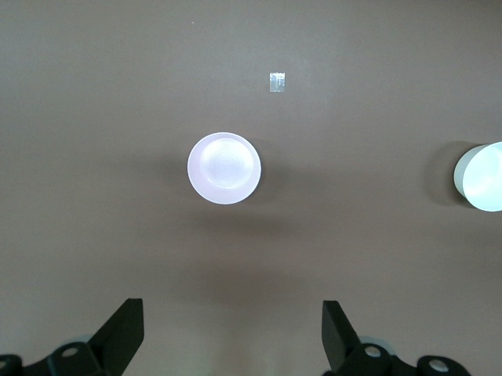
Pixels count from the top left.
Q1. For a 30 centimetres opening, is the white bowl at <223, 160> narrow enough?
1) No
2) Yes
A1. 2) Yes

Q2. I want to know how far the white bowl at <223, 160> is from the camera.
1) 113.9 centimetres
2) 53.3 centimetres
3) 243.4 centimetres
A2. 2) 53.3 centimetres

